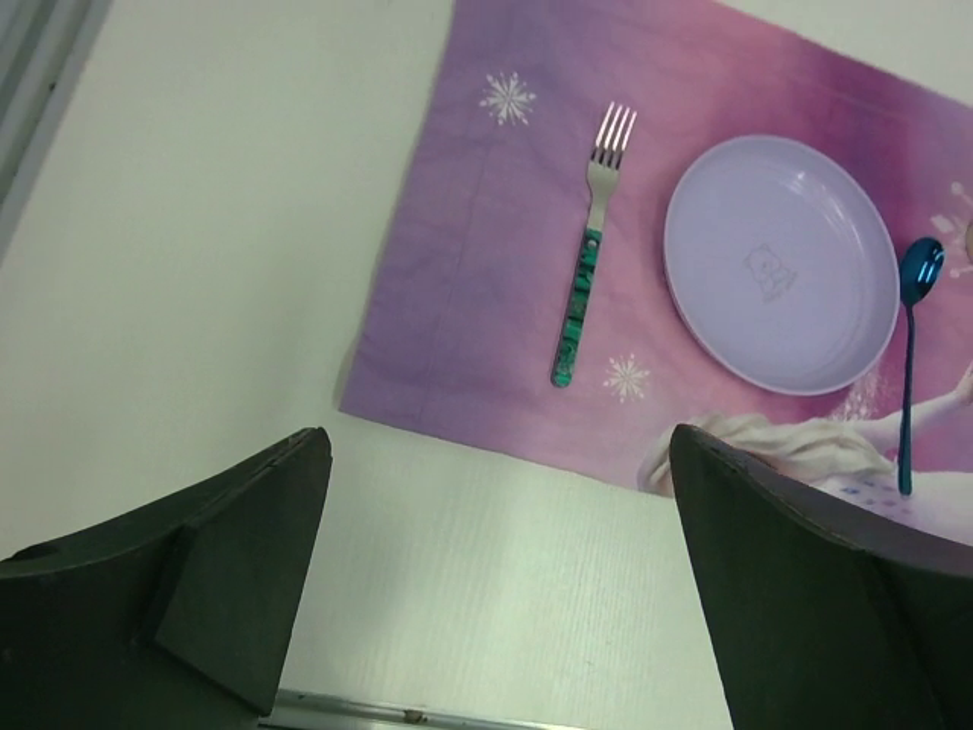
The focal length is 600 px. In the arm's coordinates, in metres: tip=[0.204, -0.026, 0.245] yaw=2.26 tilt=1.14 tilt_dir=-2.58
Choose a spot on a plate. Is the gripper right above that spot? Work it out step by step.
Plate: at (782, 266)
Spot straight below the gripper: (407, 487)
Gap right in the picture ≈ 0.281 m
Gap up in the picture ≈ 0.169 m
Picture right, in the arm's axes = (cos(yaw), sin(yaw)) = (cos(2.26), sin(2.26)) = (-0.636, 0.772)
Picture up, in the arm's axes = (-sin(yaw), cos(yaw)) = (-0.772, -0.636)
Move = gap right × picture right + gap up × picture up = 0.281 × (-0.636, 0.772) + 0.169 × (-0.772, -0.636) = (-0.309, 0.109) m
Target = tip + move = (0.204, -0.026) + (-0.309, 0.109) = (-0.105, 0.083) m
Distance to move = √((-0.309)² + 0.109²) = 0.328 m
Lined up (within 0.02 m)? 0.328 ≥ 0.02, so no
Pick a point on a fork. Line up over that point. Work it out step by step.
Fork: at (619, 117)
Spot straight below the gripper: (407, 487)
Gap right in the picture ≈ 0.150 m
Gap up in the picture ≈ 0.276 m
Picture right, in the arm's axes = (cos(yaw), sin(yaw)) = (cos(2.26), sin(2.26)) = (-0.636, 0.772)
Picture up, in the arm's axes = (-sin(yaw), cos(yaw)) = (-0.772, -0.636)
Move = gap right × picture right + gap up × picture up = 0.150 × (-0.636, 0.772) + 0.276 × (-0.772, -0.636) = (-0.308, -0.060) m
Target = tip + move = (0.204, -0.026) + (-0.308, -0.060) = (-0.104, -0.086) m
Distance to move = √((-0.308)² + (-0.060)²) = 0.314 m
Already lined up (within 0.02 m)? 0.314 ≥ 0.02, so no
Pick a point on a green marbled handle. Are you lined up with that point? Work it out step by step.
Green marbled handle: at (563, 373)
Spot straight below the gripper: (407, 487)
Gap right in the picture ≈ 0.101 m
Gap up in the picture ≈ 0.075 m
Picture right, in the arm's axes = (cos(yaw), sin(yaw)) = (cos(2.26), sin(2.26)) = (-0.636, 0.772)
Picture up, in the arm's axes = (-sin(yaw), cos(yaw)) = (-0.772, -0.636)
Move = gap right × picture right + gap up × picture up = 0.101 × (-0.636, 0.772) + 0.075 × (-0.772, -0.636) = (-0.122, 0.030) m
Target = tip + move = (0.204, -0.026) + (-0.122, 0.030) = (0.082, 0.004) m
Distance to move = √((-0.122)² + 0.030²) = 0.126 m
Lined up (within 0.02 m)? 0.126 ≥ 0.02, so no
